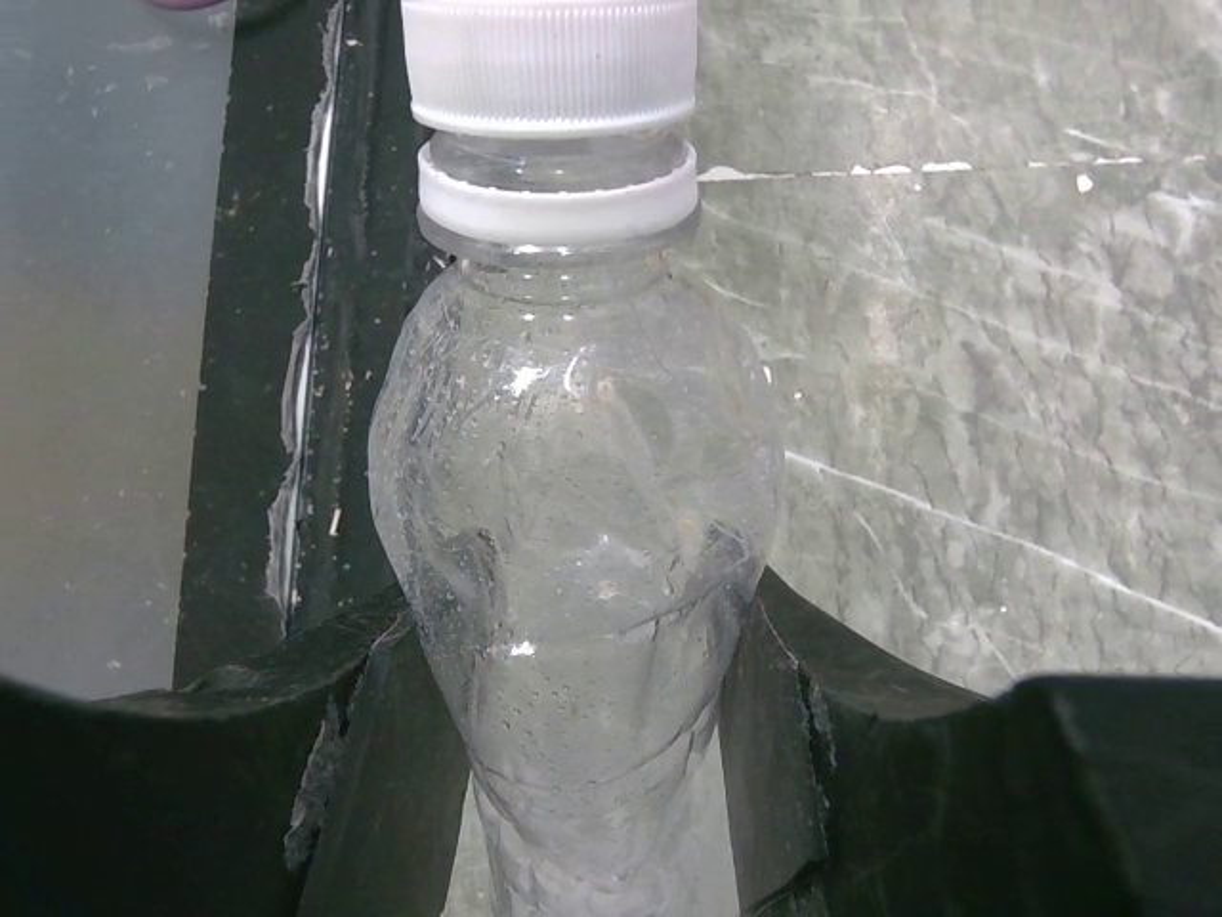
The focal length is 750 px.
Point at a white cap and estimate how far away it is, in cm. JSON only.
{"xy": [499, 67], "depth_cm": 6.7}
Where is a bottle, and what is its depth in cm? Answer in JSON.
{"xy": [575, 447], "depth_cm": 8.2}
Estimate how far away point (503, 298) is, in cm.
8.1
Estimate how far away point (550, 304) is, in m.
0.08
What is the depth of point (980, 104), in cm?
29.8
